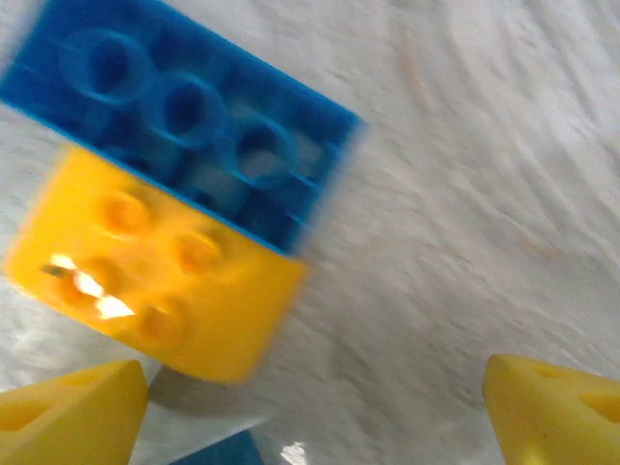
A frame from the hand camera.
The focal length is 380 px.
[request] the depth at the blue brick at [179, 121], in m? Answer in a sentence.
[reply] The blue brick at [179, 121] lies at roughly 0.079 m from the camera.
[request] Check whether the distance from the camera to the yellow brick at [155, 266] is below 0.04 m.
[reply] No
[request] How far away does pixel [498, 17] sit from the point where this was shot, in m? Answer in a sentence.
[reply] Looking through the camera, pixel [498, 17] is about 0.100 m away.
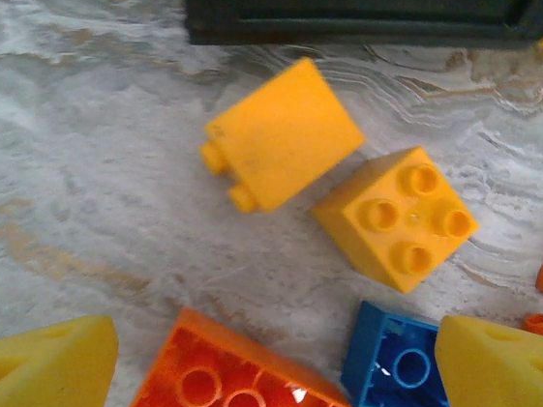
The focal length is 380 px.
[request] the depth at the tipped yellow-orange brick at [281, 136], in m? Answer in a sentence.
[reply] The tipped yellow-orange brick at [281, 136] lies at roughly 0.112 m from the camera.
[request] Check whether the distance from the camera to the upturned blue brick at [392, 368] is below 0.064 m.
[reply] No
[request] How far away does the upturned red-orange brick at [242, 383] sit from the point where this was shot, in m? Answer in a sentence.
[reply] Looking through the camera, the upturned red-orange brick at [242, 383] is about 0.122 m away.
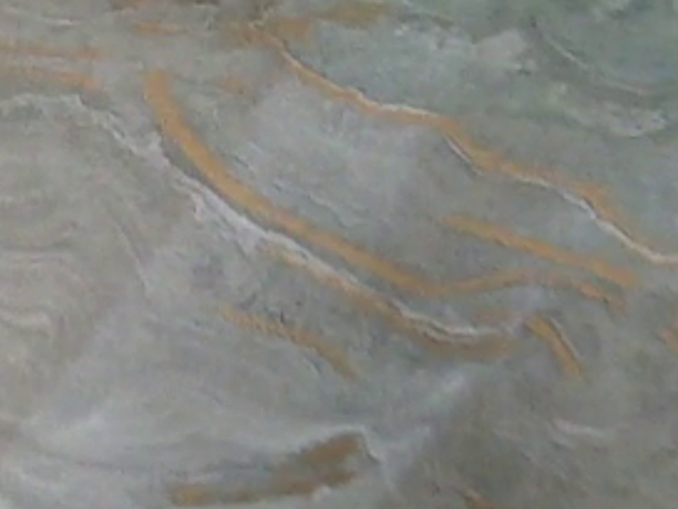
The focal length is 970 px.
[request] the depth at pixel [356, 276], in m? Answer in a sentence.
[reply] Pixel [356, 276] lies at roughly 0.114 m from the camera.
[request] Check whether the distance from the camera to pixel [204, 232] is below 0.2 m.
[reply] Yes
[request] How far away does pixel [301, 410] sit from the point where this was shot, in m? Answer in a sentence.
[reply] Looking through the camera, pixel [301, 410] is about 0.113 m away.
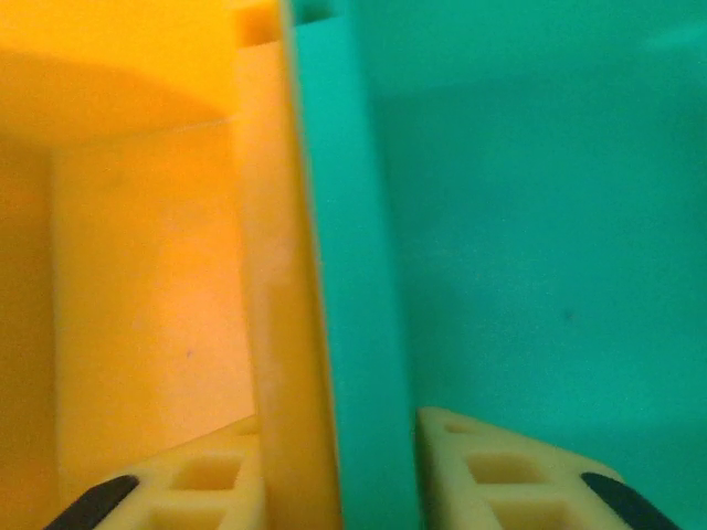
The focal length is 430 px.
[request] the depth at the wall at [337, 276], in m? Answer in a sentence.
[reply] The wall at [337, 276] lies at roughly 0.062 m from the camera.
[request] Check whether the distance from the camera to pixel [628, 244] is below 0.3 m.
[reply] Yes
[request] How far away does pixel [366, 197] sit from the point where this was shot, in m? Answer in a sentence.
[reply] Looking through the camera, pixel [366, 197] is about 0.064 m away.
